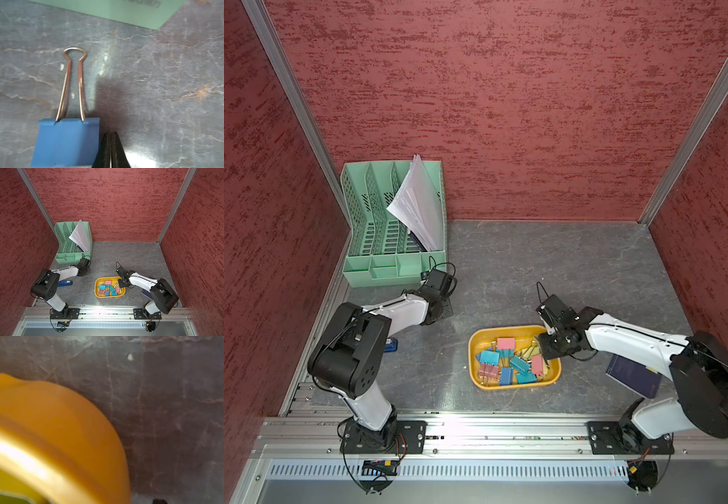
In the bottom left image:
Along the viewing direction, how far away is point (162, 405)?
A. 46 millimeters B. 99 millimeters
B

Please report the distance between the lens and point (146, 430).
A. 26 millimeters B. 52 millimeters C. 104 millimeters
C

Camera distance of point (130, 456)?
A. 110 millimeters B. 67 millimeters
A

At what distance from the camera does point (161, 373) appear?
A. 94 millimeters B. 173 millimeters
A

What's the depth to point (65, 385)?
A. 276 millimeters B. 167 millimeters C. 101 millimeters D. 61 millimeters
C

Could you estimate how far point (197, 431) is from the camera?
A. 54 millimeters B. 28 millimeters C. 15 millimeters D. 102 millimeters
D

